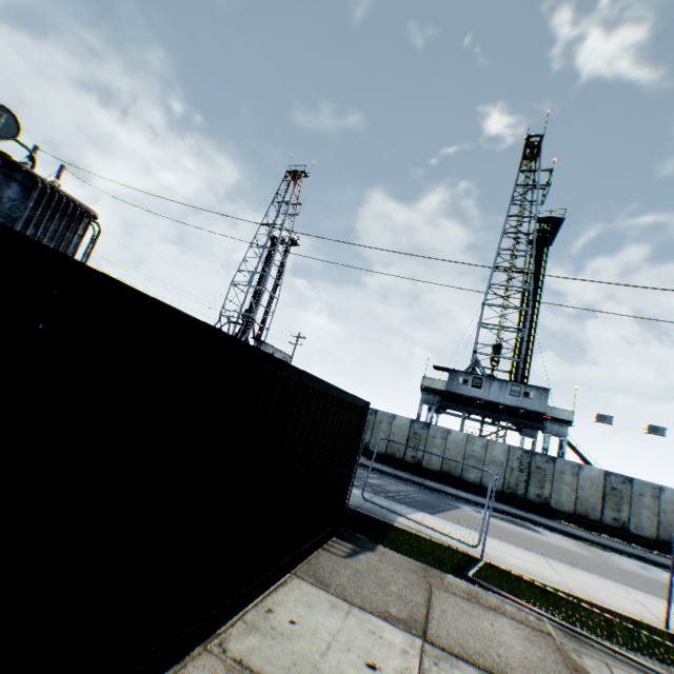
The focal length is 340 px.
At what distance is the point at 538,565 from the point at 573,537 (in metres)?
9.52

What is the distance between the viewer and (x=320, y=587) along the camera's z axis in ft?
16.9

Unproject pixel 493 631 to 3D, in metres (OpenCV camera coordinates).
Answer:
(2.45, 4.61, 5.28)

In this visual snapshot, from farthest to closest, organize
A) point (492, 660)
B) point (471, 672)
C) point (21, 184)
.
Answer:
1. point (21, 184)
2. point (492, 660)
3. point (471, 672)

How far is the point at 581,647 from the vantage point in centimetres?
556

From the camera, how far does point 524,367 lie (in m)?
29.8

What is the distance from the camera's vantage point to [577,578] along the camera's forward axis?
926cm

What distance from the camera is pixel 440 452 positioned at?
22000 mm

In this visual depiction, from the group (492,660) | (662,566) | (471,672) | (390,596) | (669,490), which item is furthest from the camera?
(669,490)

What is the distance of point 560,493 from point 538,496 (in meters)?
1.19

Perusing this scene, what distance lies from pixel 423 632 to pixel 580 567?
33.8 feet

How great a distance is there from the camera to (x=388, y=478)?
18625mm

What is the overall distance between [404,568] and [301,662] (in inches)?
150

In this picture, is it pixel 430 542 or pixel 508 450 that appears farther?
pixel 508 450

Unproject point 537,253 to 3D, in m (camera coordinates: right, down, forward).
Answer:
(19.24, -8.03, 32.31)

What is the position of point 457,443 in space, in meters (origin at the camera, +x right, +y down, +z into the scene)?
(7.81, 6.92, 21.83)

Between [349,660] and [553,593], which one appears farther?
[553,593]

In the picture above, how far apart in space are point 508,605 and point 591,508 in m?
17.2

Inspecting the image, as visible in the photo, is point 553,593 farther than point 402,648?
Yes

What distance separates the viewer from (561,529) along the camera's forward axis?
16719mm

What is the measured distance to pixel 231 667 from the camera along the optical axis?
3.27 metres

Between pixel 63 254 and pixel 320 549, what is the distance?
667 cm

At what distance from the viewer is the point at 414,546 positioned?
8273mm
